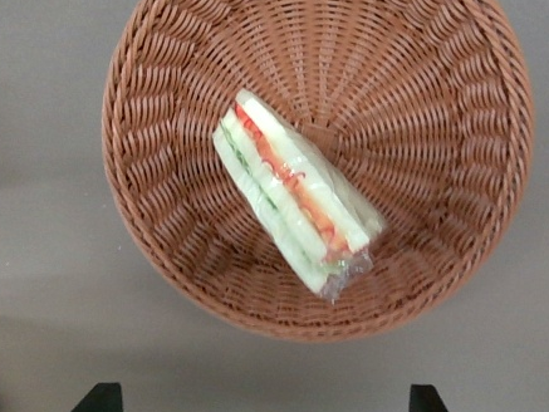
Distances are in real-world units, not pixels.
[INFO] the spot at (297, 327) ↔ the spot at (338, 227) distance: 0.125m
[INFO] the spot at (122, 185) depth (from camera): 0.350m
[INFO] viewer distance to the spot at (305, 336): 0.377m
